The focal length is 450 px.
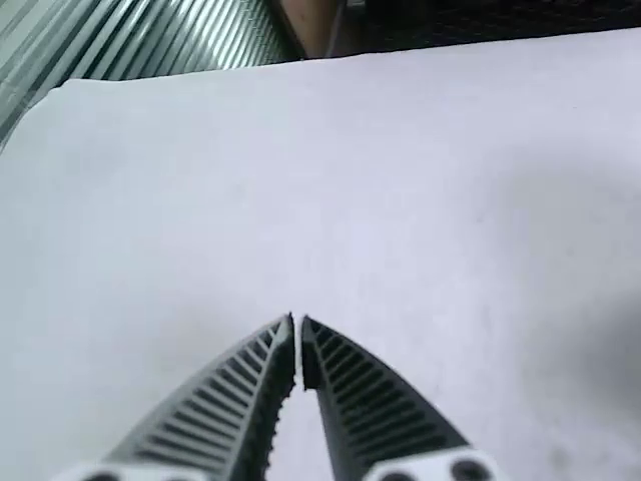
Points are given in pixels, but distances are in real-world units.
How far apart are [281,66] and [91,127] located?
18.7 centimetres

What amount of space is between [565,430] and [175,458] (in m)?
0.213

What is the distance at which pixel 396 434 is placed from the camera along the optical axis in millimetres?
90

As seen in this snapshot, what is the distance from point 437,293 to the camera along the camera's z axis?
0.894ft

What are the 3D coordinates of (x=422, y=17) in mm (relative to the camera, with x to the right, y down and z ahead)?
(141, -282, 588)

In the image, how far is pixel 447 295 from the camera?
0.271 metres

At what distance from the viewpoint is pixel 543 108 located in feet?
1.073

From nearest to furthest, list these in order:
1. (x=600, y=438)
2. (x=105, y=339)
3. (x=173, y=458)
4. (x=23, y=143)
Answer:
(x=173, y=458) → (x=600, y=438) → (x=105, y=339) → (x=23, y=143)

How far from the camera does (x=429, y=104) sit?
35.1 cm

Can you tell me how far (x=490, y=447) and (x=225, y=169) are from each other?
26.4cm

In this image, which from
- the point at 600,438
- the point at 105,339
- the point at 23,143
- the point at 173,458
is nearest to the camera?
the point at 173,458

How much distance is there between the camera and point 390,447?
88mm

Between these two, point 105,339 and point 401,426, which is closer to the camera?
point 401,426

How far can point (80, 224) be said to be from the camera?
0.363 meters

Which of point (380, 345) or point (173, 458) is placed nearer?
point (173, 458)

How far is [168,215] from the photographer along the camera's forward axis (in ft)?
1.153

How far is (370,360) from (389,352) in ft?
0.513

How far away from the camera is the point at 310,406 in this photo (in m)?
0.250

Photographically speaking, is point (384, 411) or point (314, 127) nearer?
point (384, 411)

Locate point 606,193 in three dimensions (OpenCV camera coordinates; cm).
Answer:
(18.3, -2.7, 28.5)

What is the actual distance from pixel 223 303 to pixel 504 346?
6.70 inches

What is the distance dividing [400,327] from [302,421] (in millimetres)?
76

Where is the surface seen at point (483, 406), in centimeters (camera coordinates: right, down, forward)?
(8.9, 8.8, 23.9)
